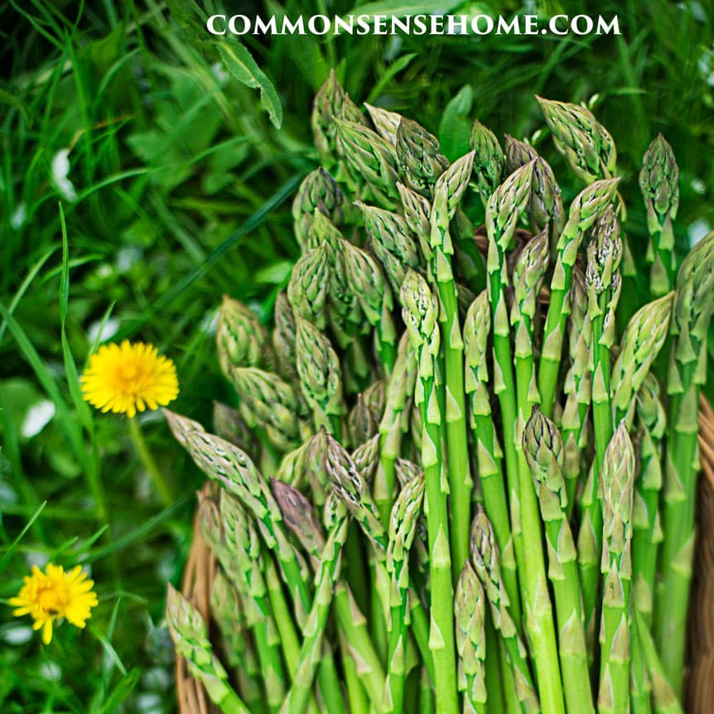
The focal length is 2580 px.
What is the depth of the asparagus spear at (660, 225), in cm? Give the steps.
Endpoints: (659, 135), (658, 296)
Actual size ≈ 5.3 cm
Size in the image = sqrt((659 - 658)^2 + (296 - 135)^2) = 161 px
Distance = focal length * actual size / size in the image = 2580 * 5.3 / 161 = 84.9 cm
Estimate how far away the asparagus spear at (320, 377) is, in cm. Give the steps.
Endpoints: (308, 321), (335, 439)
Actual size ≈ 4.0 cm
Size in the image = sqrt((335 - 308)^2 + (439 - 321)^2) = 121 px
Distance = focal length * actual size / size in the image = 2580 * 4.0 / 121 = 85.3 cm
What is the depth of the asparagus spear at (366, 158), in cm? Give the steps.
Endpoints: (354, 122), (390, 210)
Actual size ≈ 3.1 cm
Size in the image = sqrt((390 - 354)^2 + (210 - 122)^2) = 95 px
Distance = focal length * actual size / size in the image = 2580 * 3.1 / 95 = 84.2 cm
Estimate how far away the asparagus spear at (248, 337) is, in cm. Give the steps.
Endpoints: (228, 297), (228, 378)
Actual size ≈ 2.7 cm
Size in the image = 378 - 297 = 81 px
Distance = focal length * actual size / size in the image = 2580 * 2.7 / 81 = 86.0 cm
